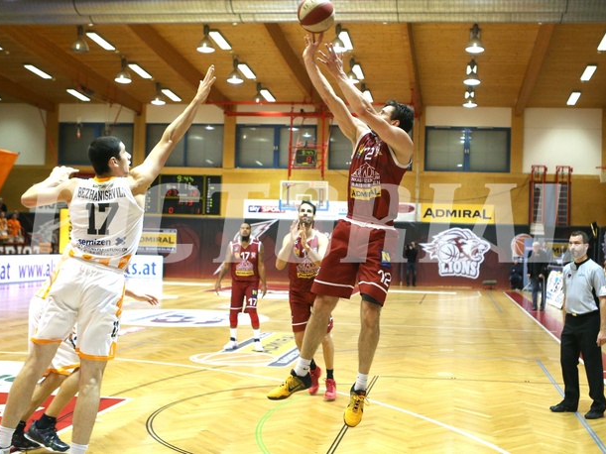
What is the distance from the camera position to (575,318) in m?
7.23

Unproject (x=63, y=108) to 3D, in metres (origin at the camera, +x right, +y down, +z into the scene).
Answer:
(-10.84, -5.37, 30.43)

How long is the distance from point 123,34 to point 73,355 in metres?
17.4

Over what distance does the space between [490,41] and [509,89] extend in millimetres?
5308

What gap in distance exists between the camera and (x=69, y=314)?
177 inches

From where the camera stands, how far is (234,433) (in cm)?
599

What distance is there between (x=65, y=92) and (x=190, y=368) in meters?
23.0

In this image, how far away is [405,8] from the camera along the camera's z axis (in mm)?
14732

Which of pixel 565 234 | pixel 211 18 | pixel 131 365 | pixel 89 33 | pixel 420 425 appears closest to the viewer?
pixel 420 425

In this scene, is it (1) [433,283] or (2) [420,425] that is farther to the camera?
(1) [433,283]

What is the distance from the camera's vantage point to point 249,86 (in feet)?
88.1

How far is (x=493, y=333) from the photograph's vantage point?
1343cm

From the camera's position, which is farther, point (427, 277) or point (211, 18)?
point (427, 277)

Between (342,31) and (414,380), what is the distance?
521 inches

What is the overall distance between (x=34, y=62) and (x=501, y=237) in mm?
19110

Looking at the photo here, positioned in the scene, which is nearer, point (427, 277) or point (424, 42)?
point (424, 42)

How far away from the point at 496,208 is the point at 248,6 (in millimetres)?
15462

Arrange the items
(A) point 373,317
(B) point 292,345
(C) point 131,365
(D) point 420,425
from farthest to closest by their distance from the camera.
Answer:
(B) point 292,345, (C) point 131,365, (D) point 420,425, (A) point 373,317

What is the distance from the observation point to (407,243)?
2694 centimetres

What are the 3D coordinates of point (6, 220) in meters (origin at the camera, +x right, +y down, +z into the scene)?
(-10.70, -0.23, 24.24)

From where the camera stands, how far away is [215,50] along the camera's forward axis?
22712 mm

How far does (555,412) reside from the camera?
23.1 ft

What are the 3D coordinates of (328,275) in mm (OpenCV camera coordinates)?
(193, 361, 5018)
